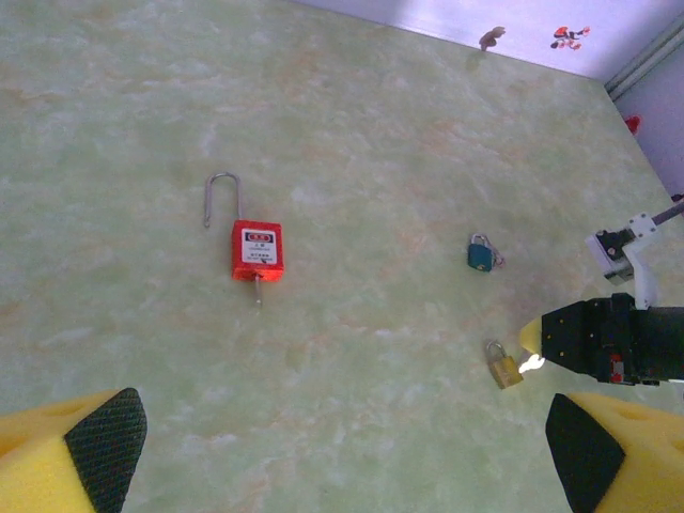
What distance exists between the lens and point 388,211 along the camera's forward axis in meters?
0.432

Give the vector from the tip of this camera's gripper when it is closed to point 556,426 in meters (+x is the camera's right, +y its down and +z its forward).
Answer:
(0.049, 0.010, 0.002)

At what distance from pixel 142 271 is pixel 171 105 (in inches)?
6.89

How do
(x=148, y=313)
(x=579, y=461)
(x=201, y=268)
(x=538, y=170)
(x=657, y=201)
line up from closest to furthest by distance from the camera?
(x=579, y=461), (x=148, y=313), (x=201, y=268), (x=538, y=170), (x=657, y=201)

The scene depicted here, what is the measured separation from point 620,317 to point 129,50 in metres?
0.493

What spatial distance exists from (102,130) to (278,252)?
18.7 centimetres

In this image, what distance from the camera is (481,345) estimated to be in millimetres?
396

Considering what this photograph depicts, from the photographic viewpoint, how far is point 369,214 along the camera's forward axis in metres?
0.420

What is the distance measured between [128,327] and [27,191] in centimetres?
13.1

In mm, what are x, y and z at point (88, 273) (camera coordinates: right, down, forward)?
(-182, 12, 299)

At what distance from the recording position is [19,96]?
1.124ft

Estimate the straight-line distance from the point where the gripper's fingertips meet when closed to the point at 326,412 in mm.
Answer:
237

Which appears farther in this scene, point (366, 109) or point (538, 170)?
point (538, 170)

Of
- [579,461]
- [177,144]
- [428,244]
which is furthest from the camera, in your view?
[428,244]

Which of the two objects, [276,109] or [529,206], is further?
[529,206]

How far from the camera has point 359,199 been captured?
425mm

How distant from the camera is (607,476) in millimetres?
77

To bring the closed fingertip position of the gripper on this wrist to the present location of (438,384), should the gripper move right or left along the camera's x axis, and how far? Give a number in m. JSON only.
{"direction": "right", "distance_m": 0.082}

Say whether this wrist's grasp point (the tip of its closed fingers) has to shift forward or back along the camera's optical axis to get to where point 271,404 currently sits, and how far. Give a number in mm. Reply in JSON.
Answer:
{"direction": "forward", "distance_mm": 208}

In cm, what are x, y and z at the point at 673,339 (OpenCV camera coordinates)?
(22.2, 5.6, 27.9)

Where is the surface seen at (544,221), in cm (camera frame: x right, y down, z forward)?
(25.2, -4.3, 51.9)

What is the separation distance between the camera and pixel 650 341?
0.955 feet

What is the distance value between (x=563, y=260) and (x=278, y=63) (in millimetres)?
405

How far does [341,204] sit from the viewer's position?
0.413 meters

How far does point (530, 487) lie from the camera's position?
34.6 cm

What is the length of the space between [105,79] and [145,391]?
11.24 inches

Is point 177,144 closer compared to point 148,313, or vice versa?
point 148,313
